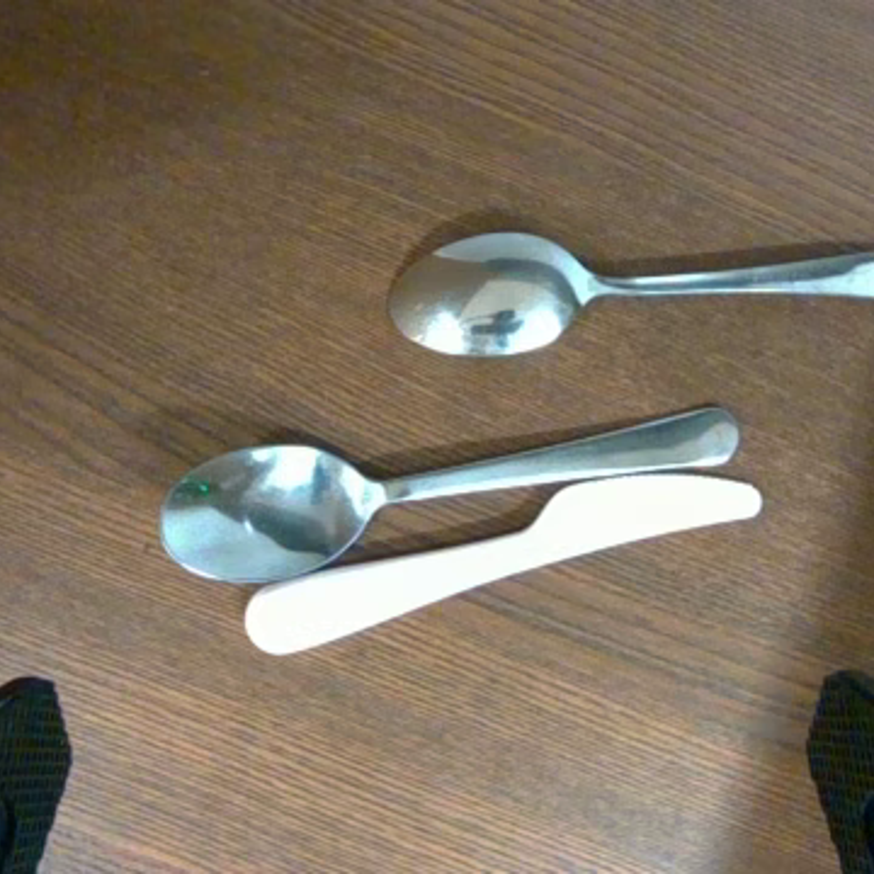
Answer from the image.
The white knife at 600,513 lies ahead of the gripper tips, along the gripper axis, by 156 mm.
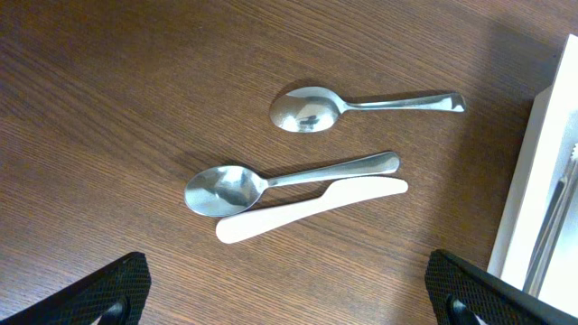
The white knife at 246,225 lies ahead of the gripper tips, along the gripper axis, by 132 mm.
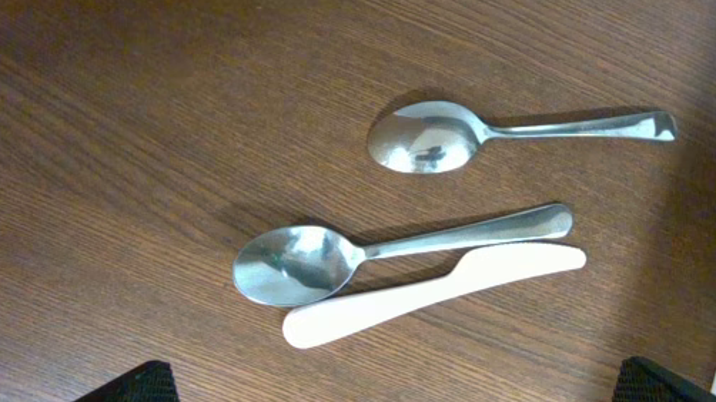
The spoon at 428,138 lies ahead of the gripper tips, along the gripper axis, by 189 mm.
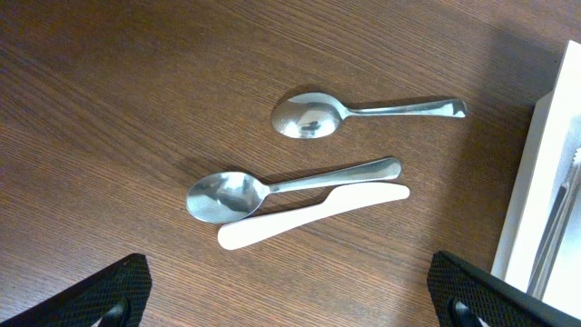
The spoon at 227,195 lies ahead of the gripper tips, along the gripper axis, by 135 mm.
